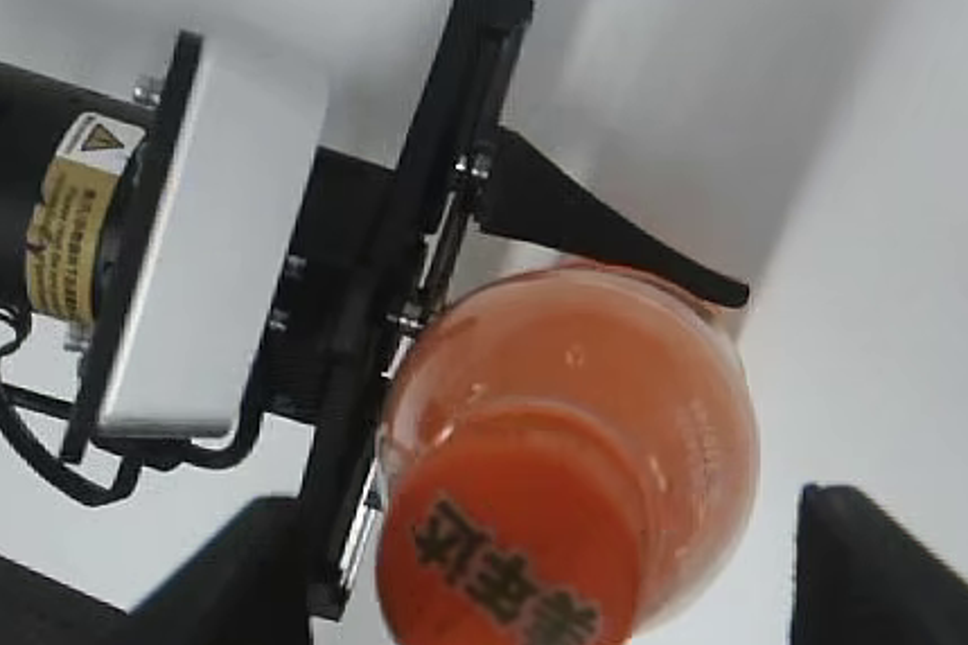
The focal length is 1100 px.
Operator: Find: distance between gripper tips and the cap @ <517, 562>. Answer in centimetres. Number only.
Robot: 0.6
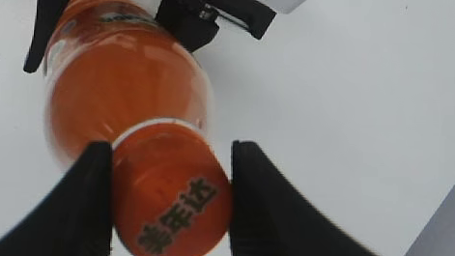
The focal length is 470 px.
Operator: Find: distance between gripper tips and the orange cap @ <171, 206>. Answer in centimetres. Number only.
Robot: 1.2
